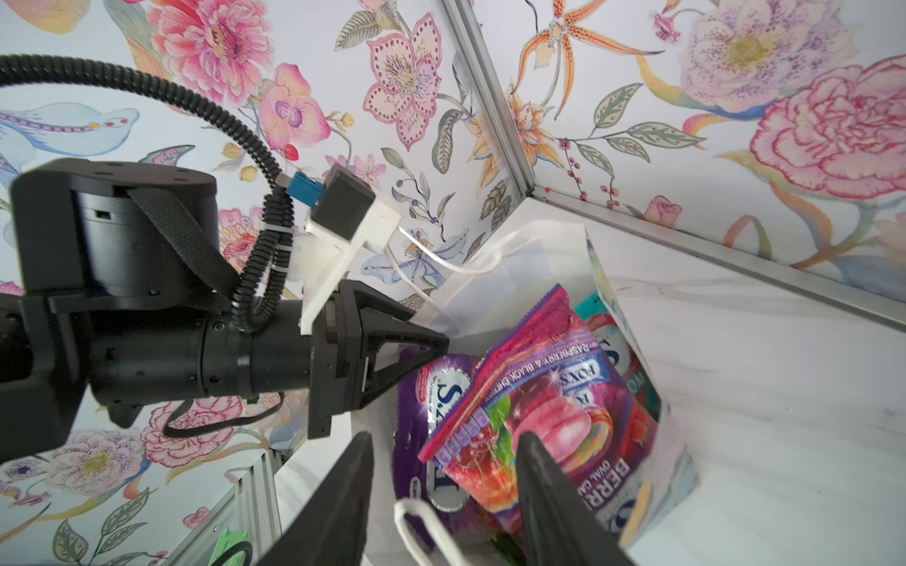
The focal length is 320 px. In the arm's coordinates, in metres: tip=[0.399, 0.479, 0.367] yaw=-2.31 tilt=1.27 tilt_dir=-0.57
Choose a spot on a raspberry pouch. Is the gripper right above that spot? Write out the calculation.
Raspberry pouch: at (549, 386)
Where the gripper would land: (602, 548)
Error right in the picture ≈ 0.018 m (measured in the arm's xy plane; from this camera angle, the point appears left of the landing spot)
Error up in the picture ≈ 0.065 m
Picture right, in the arm's axes = (cos(yaw), sin(yaw)) = (cos(-2.31), sin(-2.31)) = (-0.674, -0.739)
Picture up, in the arm's axes = (-sin(yaw), cos(yaw)) = (0.739, -0.674)
Move = error right * picture right + error up * picture up = 0.018 * (-0.674, -0.739) + 0.065 * (0.739, -0.674) = (0.036, -0.057) m
Goal = tip + move = (0.399, 0.479) + (0.036, -0.057) = (0.435, 0.422) m
Distance to move = sqrt(0.036^2 + (-0.057)^2) = 0.067 m
Lined up (within 0.02 m)? 0.067 >= 0.02, so no
